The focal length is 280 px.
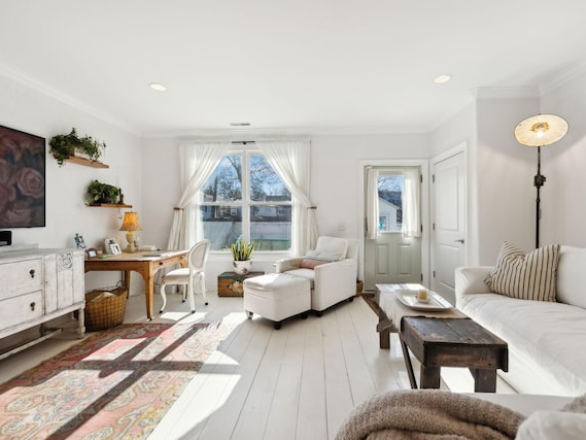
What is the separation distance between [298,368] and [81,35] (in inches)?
116

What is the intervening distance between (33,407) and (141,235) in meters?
3.02

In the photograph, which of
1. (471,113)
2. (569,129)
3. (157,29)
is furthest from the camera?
(471,113)

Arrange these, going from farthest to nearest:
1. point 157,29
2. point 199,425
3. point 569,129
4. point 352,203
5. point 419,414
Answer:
point 352,203 → point 569,129 → point 157,29 → point 199,425 → point 419,414

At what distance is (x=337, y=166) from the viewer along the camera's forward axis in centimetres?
433

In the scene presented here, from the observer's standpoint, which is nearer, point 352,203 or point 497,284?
point 497,284

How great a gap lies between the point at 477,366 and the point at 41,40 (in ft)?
11.8

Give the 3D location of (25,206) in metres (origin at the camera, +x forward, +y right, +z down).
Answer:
(2.74, -2.49, -0.12)

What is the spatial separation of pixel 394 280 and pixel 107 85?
4.40 m

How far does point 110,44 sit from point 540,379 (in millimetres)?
3655

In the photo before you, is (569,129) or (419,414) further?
(569,129)

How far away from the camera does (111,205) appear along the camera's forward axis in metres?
3.63

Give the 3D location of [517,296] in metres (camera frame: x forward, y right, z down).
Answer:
(2.17, 1.77, 0.60)

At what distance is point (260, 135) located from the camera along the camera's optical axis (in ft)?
14.4

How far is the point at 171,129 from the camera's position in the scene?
4427 mm

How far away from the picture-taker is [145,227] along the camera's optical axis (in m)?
4.58

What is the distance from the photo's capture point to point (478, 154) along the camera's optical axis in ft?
9.79

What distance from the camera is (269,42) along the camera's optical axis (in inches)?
86.1

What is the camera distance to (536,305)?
6.46ft

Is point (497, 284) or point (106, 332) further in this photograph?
point (106, 332)

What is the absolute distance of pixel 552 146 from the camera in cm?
280

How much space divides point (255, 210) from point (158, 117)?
6.11 feet

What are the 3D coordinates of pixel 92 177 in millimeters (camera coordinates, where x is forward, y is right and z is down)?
(3617, -2487, -525)
